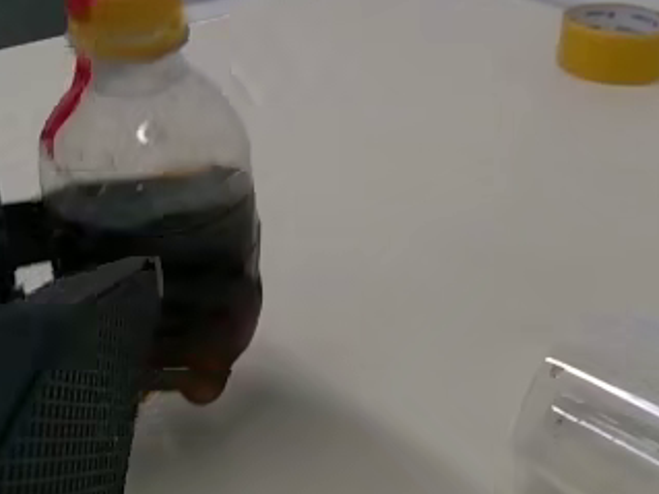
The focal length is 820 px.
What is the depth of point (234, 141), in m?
0.25
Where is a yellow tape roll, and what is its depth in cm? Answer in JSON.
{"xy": [612, 44], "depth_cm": 59.6}
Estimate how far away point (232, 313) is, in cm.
26.4
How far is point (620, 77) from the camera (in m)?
0.60
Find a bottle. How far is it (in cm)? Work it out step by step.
Pixel: (143, 143)
Edge pixels: (41, 189), (248, 162)
Size in the image = √((248 - 41)² + (189 - 162)²) = 209 px
Real size ≈ 6.0 cm
Depth = focal length · real size / size in the image = 820 · 6.0 / 209 = 23.5 cm
